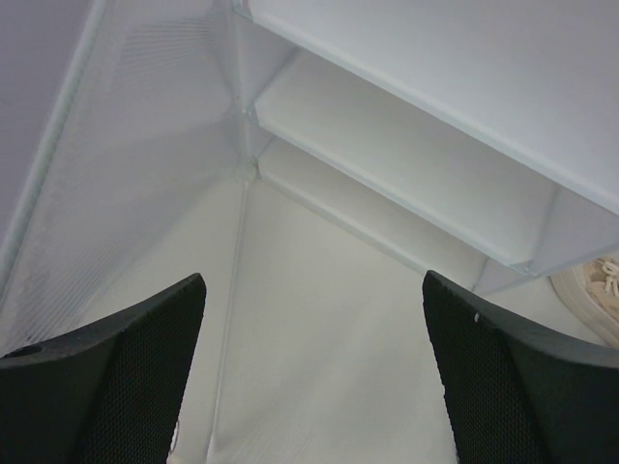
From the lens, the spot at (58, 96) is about 12.0 in away.
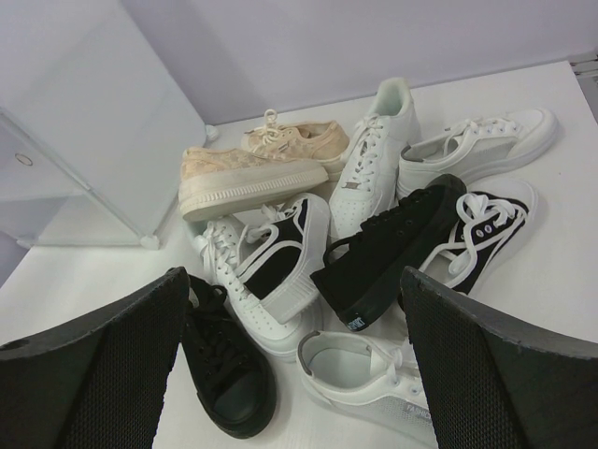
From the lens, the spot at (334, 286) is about 14.2 in away.
